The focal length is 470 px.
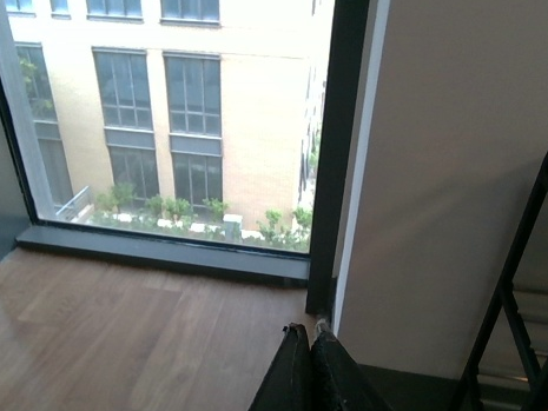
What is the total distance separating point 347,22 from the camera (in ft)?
2.272

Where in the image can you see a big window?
(158, 80)

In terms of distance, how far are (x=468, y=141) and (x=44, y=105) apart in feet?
3.013

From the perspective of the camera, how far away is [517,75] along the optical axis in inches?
19.98

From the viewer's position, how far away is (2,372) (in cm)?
83.8

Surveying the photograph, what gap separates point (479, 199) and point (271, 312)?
0.551 metres

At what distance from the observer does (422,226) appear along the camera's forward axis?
24.08 inches

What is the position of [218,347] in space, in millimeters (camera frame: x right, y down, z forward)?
(-109, 282, 909)

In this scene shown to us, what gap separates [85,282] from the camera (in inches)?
42.15

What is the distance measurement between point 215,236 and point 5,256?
515 mm

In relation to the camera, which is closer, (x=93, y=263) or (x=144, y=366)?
(x=144, y=366)

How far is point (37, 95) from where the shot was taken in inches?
41.66

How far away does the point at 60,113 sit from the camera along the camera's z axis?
1069mm

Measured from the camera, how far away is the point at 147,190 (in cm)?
112.9

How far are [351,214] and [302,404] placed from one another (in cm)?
60.4

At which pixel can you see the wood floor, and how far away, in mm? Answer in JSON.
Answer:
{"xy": [87, 363], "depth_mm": 867}

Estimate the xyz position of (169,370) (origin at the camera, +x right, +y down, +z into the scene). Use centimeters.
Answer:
(-19.7, 31.0, 85.9)

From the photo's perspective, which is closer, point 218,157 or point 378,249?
point 378,249

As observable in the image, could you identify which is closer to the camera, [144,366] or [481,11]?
[481,11]
